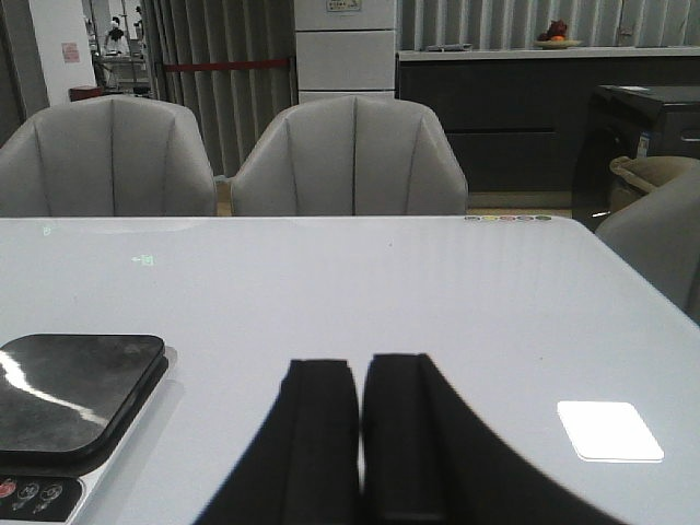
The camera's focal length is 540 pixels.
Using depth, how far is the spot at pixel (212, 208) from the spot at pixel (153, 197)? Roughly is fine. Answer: About 17 centimetres
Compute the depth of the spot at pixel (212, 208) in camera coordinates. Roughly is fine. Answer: About 109 centimetres
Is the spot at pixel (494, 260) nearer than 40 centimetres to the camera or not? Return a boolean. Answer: False
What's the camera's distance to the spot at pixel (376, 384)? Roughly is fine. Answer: About 10 centimetres
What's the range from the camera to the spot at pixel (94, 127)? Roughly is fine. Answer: About 118 centimetres
